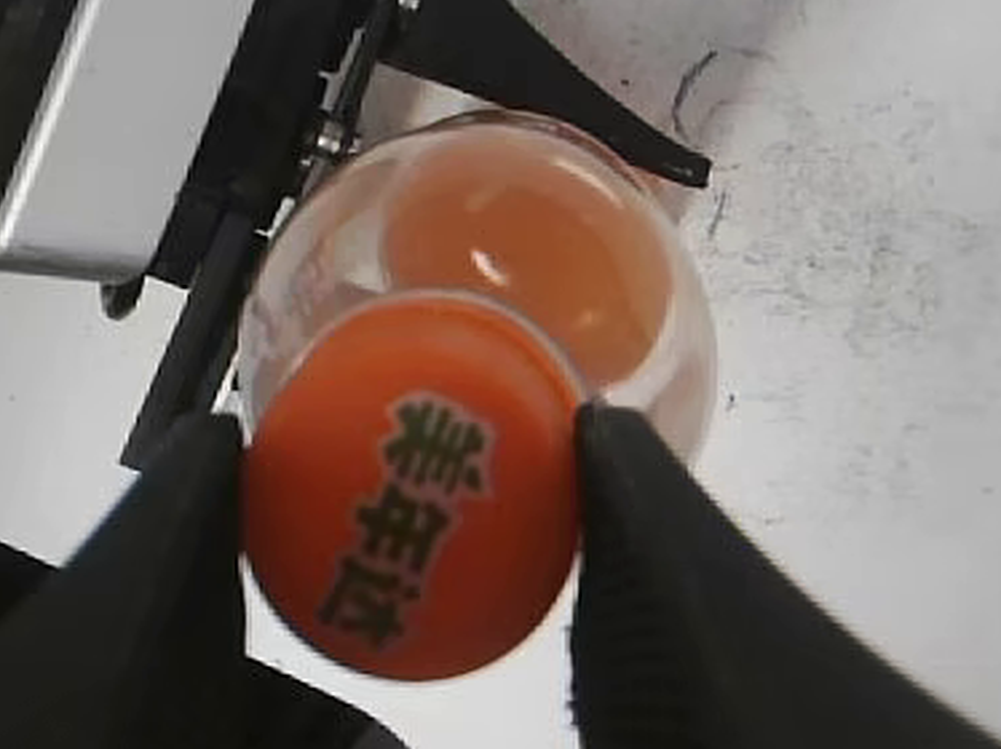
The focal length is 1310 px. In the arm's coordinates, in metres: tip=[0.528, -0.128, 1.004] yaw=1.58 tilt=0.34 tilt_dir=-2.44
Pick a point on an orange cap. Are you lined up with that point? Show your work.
Orange cap: pixel (413, 522)
Going straight down, the gripper lands at: (415, 520)
Offset right in the image ≈ 0.002 m
Offset up in the image ≈ 0.005 m
Image right, in the arm's axes = (cos(yaw), sin(yaw)) = (cos(1.58), sin(1.58)) = (-0.009, 1.000)
Image up, in the arm's axes = (-sin(yaw), cos(yaw)) = (-1.000, -0.009)
Move = offset right × image right + offset up × image up = 0.002 × (-0.009, 1.000) + 0.005 × (-1.000, -0.009) = (-0.005, 0.002) m
Goal = tip + move = (0.528, -0.128) + (-0.005, 0.002) = (0.523, -0.126) m
Length of the move = √((-0.005)² + 0.002²) = 0.005 m
Lined up (within 0.02 m)? 0.005 < 0.02, so yes
